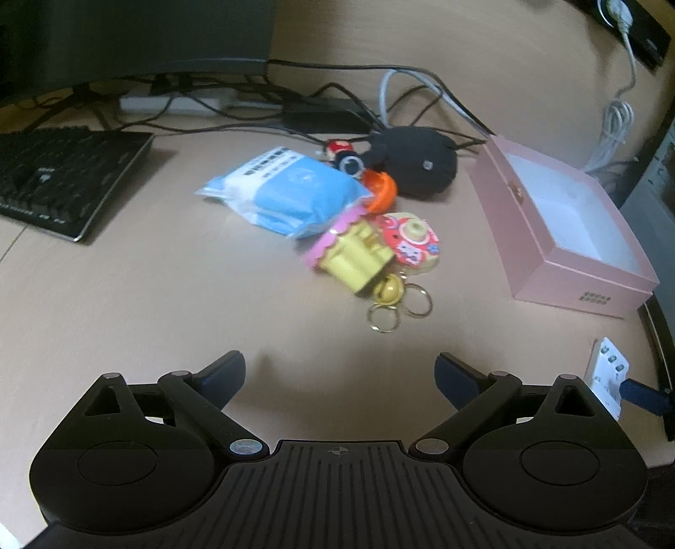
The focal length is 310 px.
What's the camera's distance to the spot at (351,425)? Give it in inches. 6.3 in
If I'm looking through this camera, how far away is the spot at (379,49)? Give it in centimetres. 32.6 cm
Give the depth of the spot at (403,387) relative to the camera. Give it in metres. 0.180 m
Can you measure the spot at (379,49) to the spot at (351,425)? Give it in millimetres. 412 mm
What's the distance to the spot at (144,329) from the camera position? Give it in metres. 0.171 m
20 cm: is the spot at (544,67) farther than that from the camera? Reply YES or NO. YES
